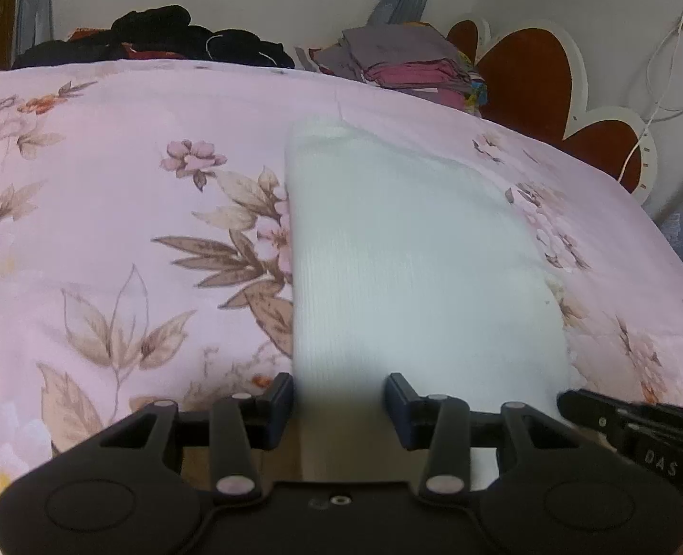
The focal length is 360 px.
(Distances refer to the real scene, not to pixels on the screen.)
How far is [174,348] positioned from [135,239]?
74 millimetres

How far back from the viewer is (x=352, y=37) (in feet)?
4.541

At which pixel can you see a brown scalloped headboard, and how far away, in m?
(532, 65), 1.124 m

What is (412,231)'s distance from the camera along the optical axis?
21.5cm

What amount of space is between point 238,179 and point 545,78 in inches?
56.02

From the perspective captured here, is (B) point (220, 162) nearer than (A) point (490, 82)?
Yes

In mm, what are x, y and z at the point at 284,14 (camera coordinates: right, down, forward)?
(-284, -1337, 1417)

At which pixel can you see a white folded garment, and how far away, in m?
(412, 261), 0.200 m

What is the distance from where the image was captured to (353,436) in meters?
0.141

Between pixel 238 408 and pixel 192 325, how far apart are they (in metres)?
0.075

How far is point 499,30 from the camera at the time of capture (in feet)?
4.181

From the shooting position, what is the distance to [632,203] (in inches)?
27.04

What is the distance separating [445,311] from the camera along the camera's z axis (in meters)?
0.188

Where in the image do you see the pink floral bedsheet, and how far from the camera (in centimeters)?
(111, 190), 19.4 centimeters

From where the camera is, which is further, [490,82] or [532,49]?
[490,82]

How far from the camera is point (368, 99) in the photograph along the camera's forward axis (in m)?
0.428

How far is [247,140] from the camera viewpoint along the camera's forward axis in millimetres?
277

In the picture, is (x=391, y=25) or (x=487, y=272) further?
(x=391, y=25)

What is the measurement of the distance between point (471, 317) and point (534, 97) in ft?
4.627

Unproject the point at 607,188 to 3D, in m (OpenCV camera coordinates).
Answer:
(0.630, -0.224, 0.652)
